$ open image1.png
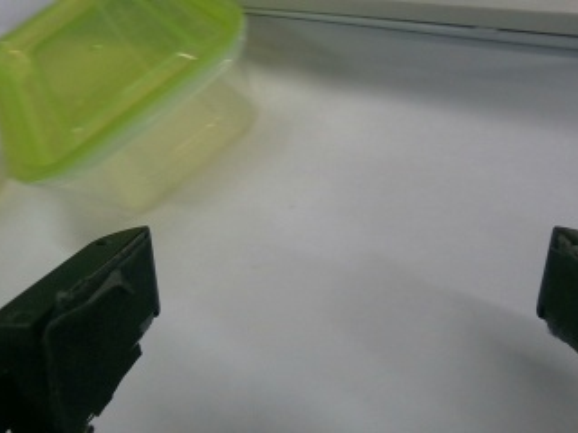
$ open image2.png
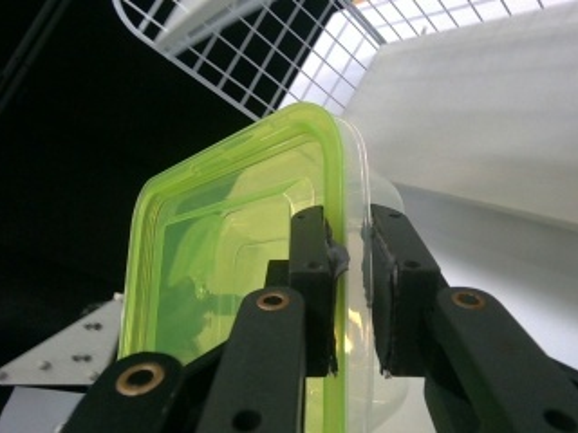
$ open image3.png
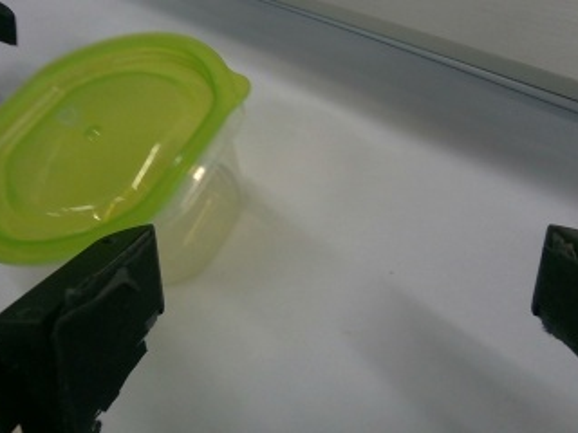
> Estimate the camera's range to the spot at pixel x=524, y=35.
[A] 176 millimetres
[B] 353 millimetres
[A]
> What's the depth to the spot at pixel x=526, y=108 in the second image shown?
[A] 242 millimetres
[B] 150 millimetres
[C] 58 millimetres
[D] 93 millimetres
[A]
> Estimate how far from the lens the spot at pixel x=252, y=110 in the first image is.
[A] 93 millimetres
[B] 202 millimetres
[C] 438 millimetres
[B]
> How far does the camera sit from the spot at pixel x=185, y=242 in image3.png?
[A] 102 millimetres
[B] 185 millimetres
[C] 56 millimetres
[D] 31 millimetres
[B]
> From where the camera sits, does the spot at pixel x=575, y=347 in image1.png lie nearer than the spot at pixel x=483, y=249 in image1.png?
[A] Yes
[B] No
[A]
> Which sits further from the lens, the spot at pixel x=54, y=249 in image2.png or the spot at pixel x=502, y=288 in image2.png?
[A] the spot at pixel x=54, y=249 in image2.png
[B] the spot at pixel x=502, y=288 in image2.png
[A]
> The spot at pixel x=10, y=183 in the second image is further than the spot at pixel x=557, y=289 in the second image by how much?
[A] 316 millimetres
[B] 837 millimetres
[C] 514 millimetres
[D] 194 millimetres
[B]
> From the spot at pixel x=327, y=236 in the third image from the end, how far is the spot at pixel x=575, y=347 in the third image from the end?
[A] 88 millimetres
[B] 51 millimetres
[A]
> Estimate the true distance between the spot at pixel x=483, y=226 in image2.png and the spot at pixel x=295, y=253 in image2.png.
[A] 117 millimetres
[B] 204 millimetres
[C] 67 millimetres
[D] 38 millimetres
[B]
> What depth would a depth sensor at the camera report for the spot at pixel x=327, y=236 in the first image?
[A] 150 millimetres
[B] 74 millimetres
[A]
